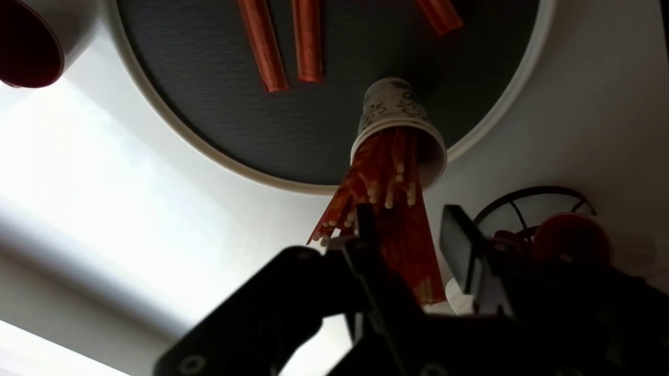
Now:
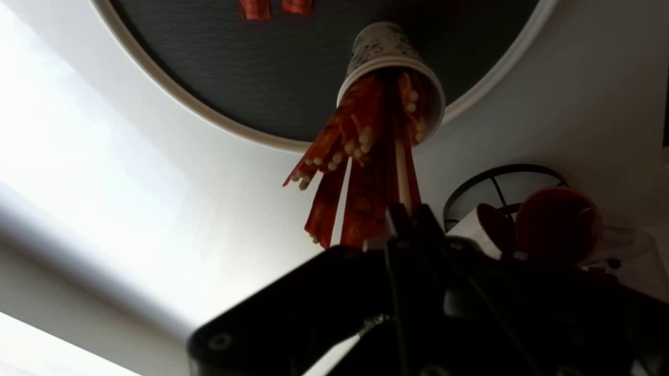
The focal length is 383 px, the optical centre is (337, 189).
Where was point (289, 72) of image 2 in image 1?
[311, 130]
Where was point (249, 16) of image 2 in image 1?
[271, 89]
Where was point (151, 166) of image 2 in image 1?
[199, 218]
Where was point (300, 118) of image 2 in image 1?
[325, 167]
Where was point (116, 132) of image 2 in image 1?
[168, 192]
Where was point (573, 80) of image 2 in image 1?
[575, 107]
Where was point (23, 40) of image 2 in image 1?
[92, 127]
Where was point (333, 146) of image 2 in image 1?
[345, 208]
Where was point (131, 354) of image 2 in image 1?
out of view
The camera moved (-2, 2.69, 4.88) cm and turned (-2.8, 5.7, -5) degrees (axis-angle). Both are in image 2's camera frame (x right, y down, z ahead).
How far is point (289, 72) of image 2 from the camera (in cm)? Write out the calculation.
In image 1: (311, 130)
Lens distortion: small
With the camera's turn undone = (311, 130) rotated by (2.8, -5.7, 5) degrees = (278, 106)
Parallax in y = 106 - 72 = 34 px
Pixels from centre = 106 - 189 = -83 px
Depth = (focal length · move down - pixels from centre · move ahead) / parallax = (383 · 2.69 - (-83) · 4.88) / 34 = (1030.27 - (-405.04)) / 34 = 1435.31 / 34 = 42.2 cm
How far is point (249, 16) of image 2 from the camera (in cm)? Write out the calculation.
In image 1: (271, 89)
Lens distortion: small
With the camera's turn undone = (271, 89) rotated by (2.8, -5.7, 5) degrees = (240, 59)
Parallax in y = 59 - 16 = 43 px
Pixels from centre = 59 - 189 = -130 px
Depth = (focal length · move down - pixels from centre · move ahead) / parallax = (383 · 2.69 - (-130) · 4.88) / 43 = (1030.27 - (-634.4)) / 43 = 1664.67 / 43 = 38.7 cm
